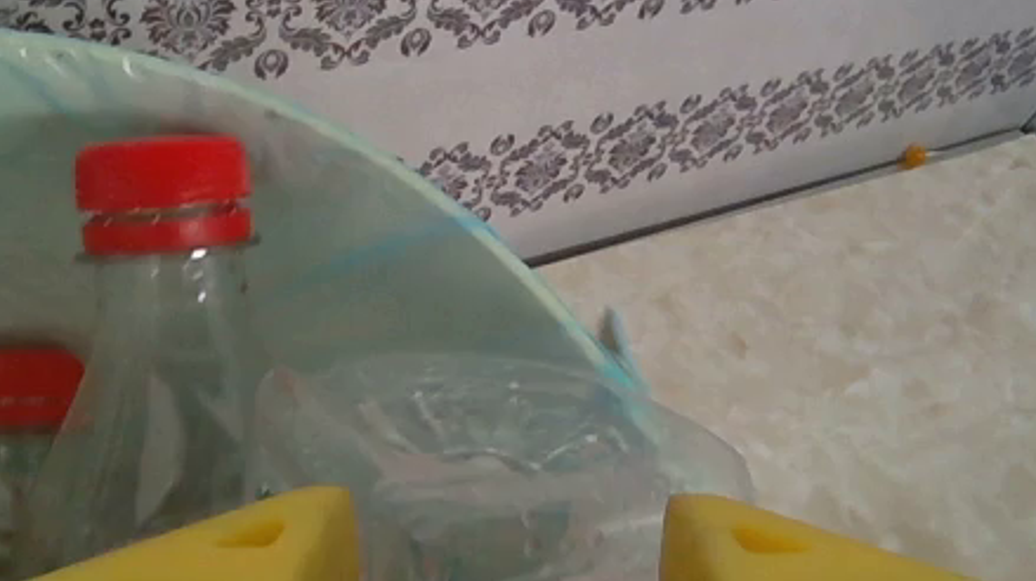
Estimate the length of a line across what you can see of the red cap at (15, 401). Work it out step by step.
Actual size ≈ 1.9 cm
Endpoints: (15, 348), (15, 431)
Apparent size = 431 - 348 = 83 px
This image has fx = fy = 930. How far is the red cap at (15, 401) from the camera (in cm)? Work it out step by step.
Distance = focal length * actual size / apparent size = 930 * 1.9 / 83 = 21.3 cm
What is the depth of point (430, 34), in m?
0.377
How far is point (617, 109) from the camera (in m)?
0.483
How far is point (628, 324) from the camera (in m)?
0.531
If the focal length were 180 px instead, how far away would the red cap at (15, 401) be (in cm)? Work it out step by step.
Distance = focal length * actual size / apparent size = 180 * 1.9 / 83 = 4.1 cm
